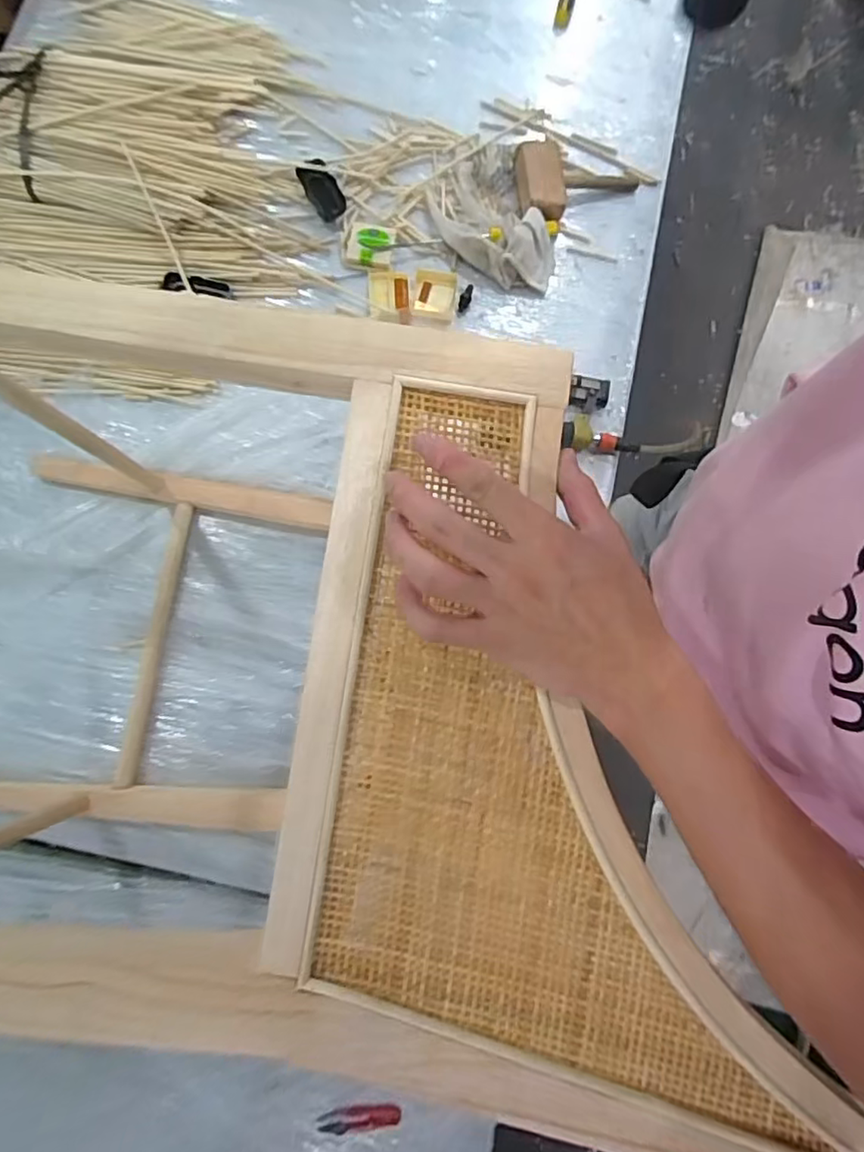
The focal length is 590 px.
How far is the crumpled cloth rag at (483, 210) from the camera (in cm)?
96.8
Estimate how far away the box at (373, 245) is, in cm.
98.1
